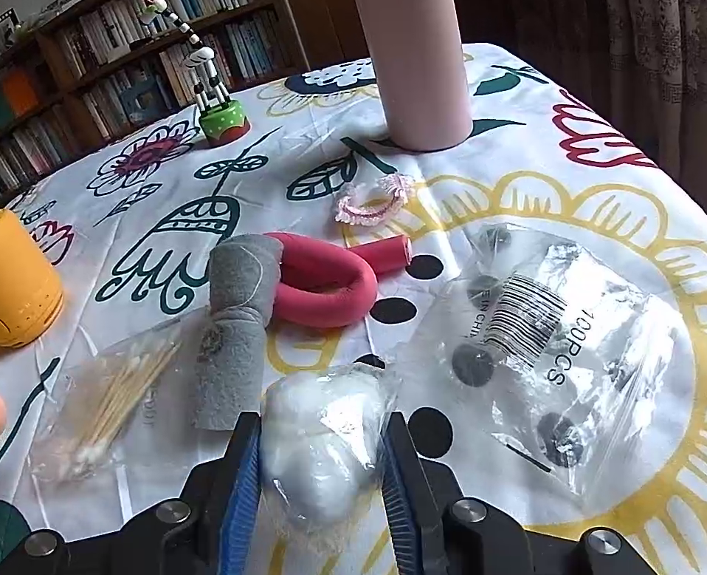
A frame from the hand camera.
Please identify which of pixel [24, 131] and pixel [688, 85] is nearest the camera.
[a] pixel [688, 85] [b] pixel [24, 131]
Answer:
a
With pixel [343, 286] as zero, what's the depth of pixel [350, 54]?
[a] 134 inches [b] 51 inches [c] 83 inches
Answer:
b
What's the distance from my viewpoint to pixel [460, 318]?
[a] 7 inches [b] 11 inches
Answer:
a
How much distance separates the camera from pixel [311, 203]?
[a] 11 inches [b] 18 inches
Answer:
a
